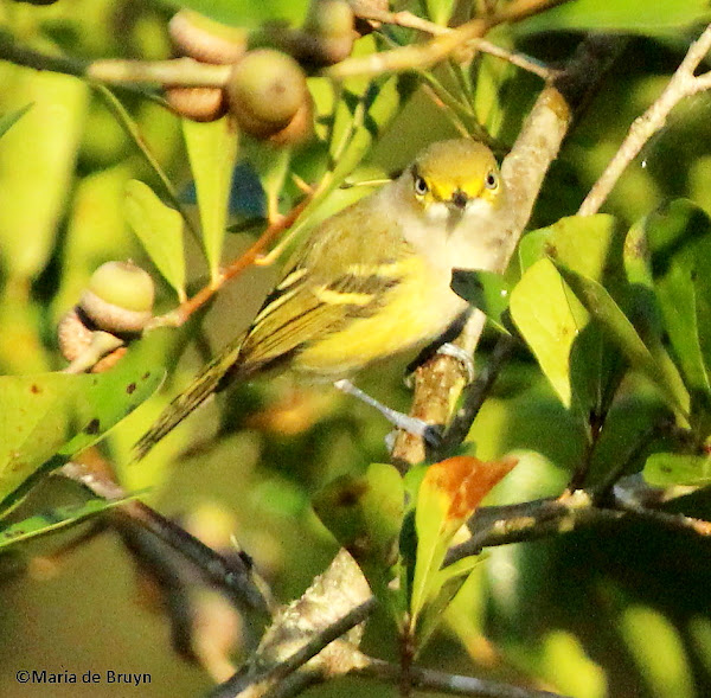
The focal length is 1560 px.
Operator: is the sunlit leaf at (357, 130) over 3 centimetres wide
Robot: No.
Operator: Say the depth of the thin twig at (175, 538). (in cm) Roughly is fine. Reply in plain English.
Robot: 38 centimetres, roughly.
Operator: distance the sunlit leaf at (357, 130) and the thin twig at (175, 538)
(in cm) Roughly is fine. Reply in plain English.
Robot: Best guess: 12 centimetres.
